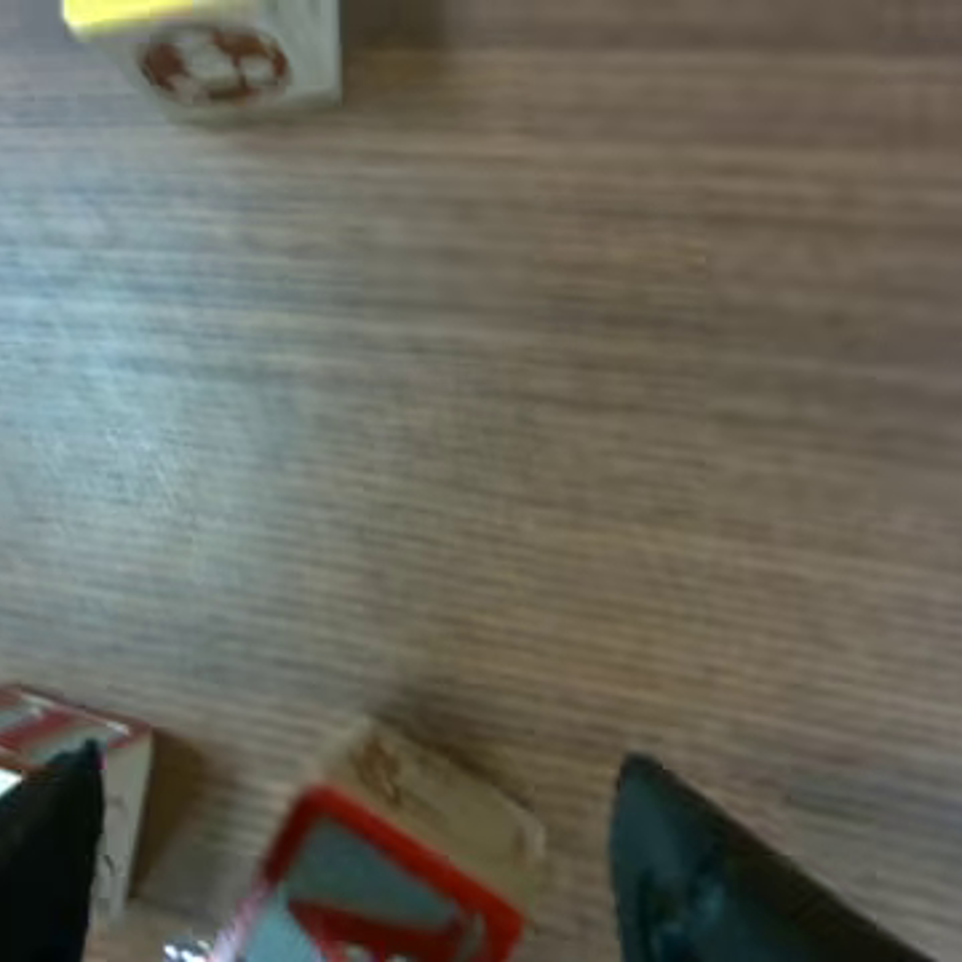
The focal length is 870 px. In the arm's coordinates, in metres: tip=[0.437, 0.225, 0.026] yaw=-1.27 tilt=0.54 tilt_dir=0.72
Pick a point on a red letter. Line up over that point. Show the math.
Red letter: at (378, 883)
Going straight down, the gripper lands at: (382, 760)
Gap right in the image ≈ 0.002 m
Gap up in the image ≈ -0.012 m
Image right, in the arm's axes = (cos(yaw), sin(yaw)) = (cos(-1.27), sin(-1.27)) = (0.296, -0.955)
Image up, in the arm's axes = (-sin(yaw), cos(yaw)) = (0.955, 0.296)
Move = gap right · image right + gap up · image up = 0.002 · (0.296, -0.955) + (-0.012) · (0.955, 0.296) = (-0.011, -0.005) m
Goal = tip + move = (0.437, 0.225) + (-0.011, -0.005) = (0.426, 0.220) m
Distance to move = √((-0.011)² + (-0.005)²) = 0.012 m
Already lined up (within 0.02 m)? 0.012 < 0.02, so yes
